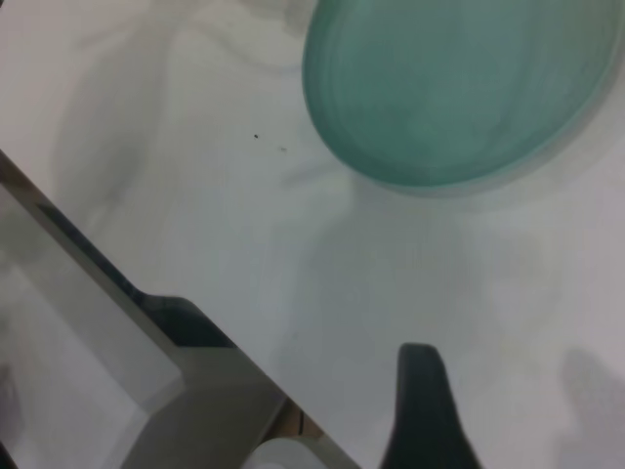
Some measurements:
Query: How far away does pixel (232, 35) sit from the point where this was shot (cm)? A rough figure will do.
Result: Approx. 48 cm
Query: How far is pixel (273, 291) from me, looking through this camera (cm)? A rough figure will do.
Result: Approx. 42 cm
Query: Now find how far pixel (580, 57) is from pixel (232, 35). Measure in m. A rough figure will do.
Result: Approx. 0.26 m
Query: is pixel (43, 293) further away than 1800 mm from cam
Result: No
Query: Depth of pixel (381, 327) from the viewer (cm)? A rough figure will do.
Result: Approx. 37 cm
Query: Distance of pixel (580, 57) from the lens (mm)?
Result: Approx. 339 mm
